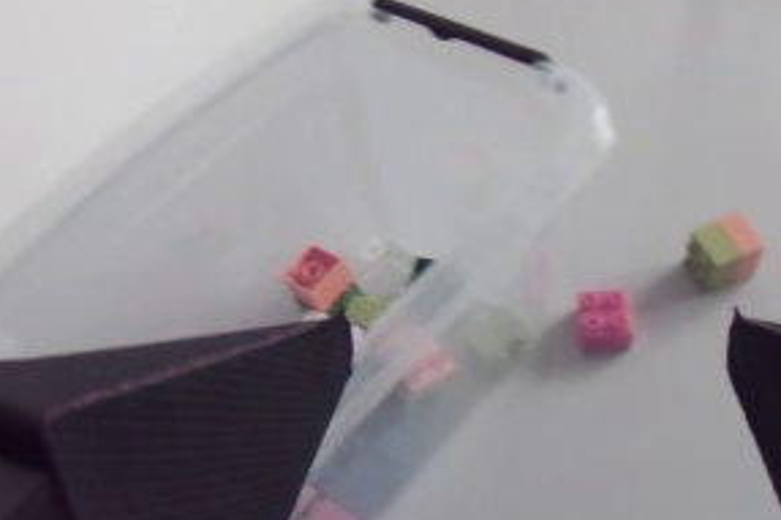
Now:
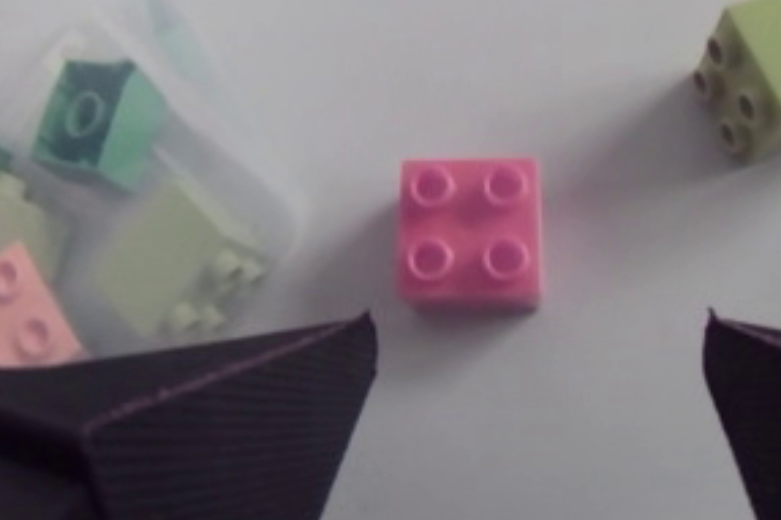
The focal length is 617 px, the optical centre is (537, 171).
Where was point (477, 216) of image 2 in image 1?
[608, 308]
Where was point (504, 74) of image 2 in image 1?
[606, 265]
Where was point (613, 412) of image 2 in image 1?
[664, 383]
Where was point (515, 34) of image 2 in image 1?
[609, 249]
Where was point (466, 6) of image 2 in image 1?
[587, 239]
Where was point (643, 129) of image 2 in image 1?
[664, 282]
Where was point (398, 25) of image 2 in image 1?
[559, 247]
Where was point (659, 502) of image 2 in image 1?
[688, 416]
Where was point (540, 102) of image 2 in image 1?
[622, 275]
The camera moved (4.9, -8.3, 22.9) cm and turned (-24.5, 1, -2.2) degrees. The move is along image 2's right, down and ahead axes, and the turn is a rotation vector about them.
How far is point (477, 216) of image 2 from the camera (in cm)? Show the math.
Same point in image 1: (608, 308)
Lens distortion: small
With the camera's turn undone = (608, 308) rotated by (24.5, -1, 2.2) degrees = (597, 43)
Parallax in y = 43 − 216 = -173 px
Pixels from centre = 43 − 171 = -128 px
Depth = (focal length × move down − pixels from centre × move ahead) ÷ parallax = (617 × (-8.3) − (-128) × 22.9) ÷ (-173) = (-5121.1 − (-2931.2)) ÷ (-173) = -2189.9 ÷ (-173) = 12.7 cm
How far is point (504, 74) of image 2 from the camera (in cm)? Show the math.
Same point in image 1: (606, 265)
Lens distortion: small
With the camera's turn undone = (606, 265) rotated by (24.5, -1, 2.2) degrees = (598, -1)
Parallax in x = 598 − 504 = 94 px
Pixels from centre = 598 − 537 = 61 px
Depth = (focal length × move right − pixels from centre × move ahead) ÷ parallax = (617 × 4.9 − 61 × 22.9) ÷ 94 = (3023.3 − 1396.9) ÷ 94 = 1626.4 ÷ 94 = 17.3 cm
